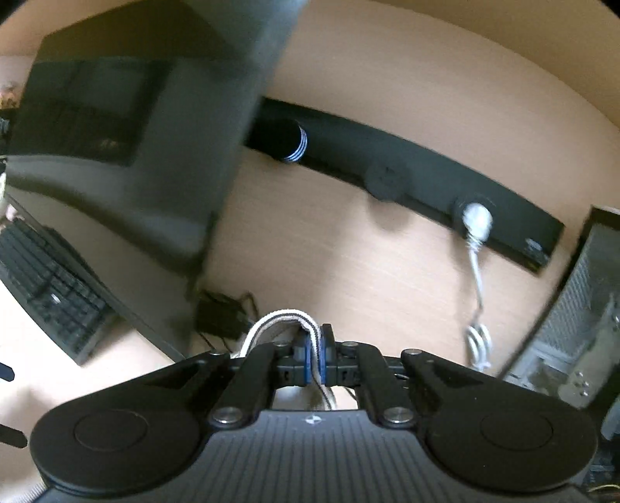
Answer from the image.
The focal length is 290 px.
The depth of the spot at pixel x=116, y=264 is 27.5 centimeters.
The direct distance between the spot at pixel x=320, y=40 and the spot at pixel x=471, y=259 works out to 36.8 centimeters.
The distance between the camera and the spot at pixel x=131, y=132 comes out to 23.4 centimeters.
The spot at pixel x=471, y=259 lies at roughly 33.8 centimeters from the camera.
Of the two, the spot at pixel x=387, y=229 and the spot at pixel x=99, y=243, the farther is the spot at pixel x=387, y=229.
